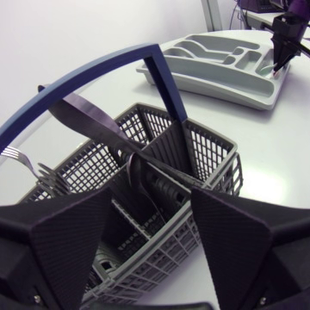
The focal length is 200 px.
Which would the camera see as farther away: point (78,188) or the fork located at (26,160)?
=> point (78,188)
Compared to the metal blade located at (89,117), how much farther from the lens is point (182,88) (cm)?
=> 29.9 centimetres
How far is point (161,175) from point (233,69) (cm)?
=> 34.2 centimetres
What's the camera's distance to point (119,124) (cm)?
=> 24.3 centimetres
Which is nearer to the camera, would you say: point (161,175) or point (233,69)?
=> point (161,175)
